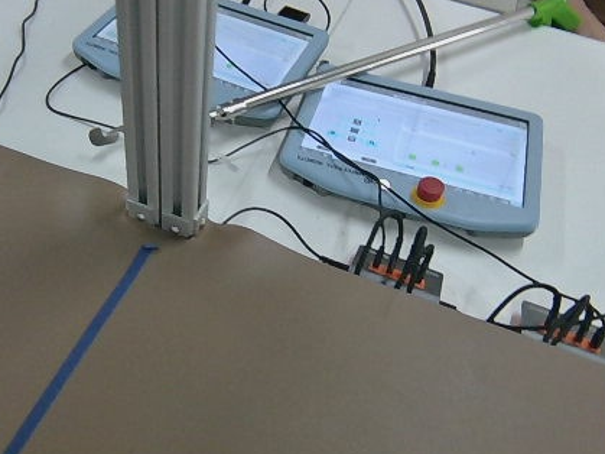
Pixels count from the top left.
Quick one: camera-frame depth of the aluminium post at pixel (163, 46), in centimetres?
44.1 cm
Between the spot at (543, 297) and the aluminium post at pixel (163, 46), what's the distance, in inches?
19.3 in
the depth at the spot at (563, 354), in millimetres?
560 mm
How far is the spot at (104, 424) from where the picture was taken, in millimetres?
466 mm
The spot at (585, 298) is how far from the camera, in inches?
25.0 in
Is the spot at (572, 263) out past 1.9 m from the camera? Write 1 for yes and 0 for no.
0
